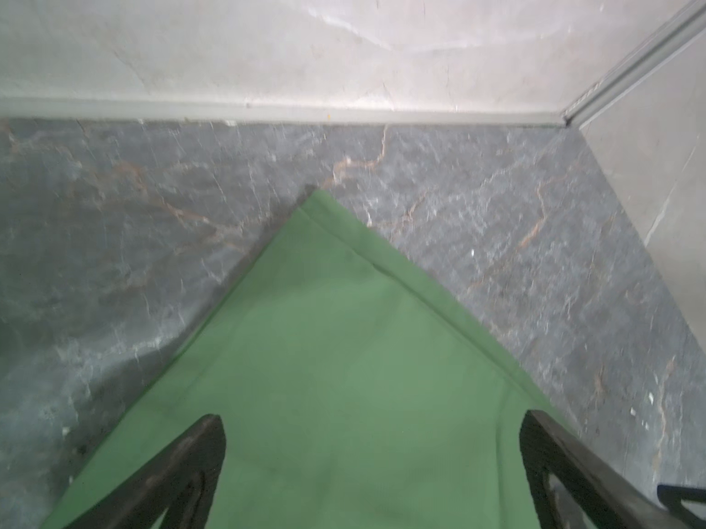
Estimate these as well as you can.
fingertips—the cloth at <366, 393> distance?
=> About 148 millimetres.
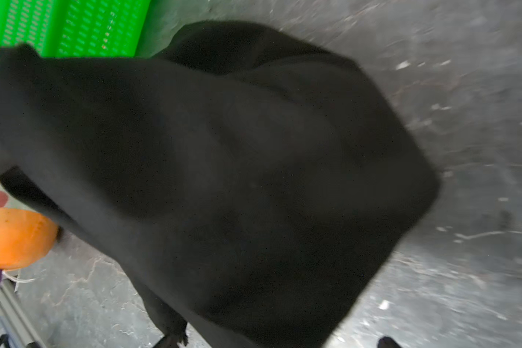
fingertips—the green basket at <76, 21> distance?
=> About 359 millimetres.
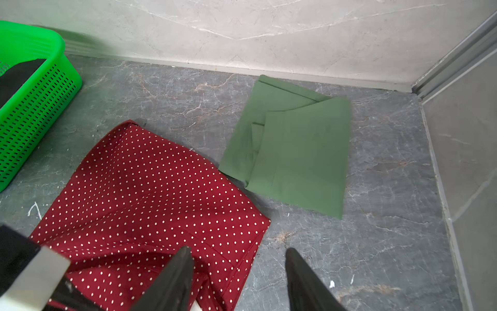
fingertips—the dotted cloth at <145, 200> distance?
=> About 292 millimetres.
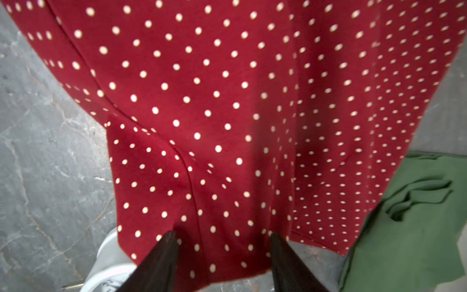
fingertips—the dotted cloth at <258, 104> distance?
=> About 74 millimetres.
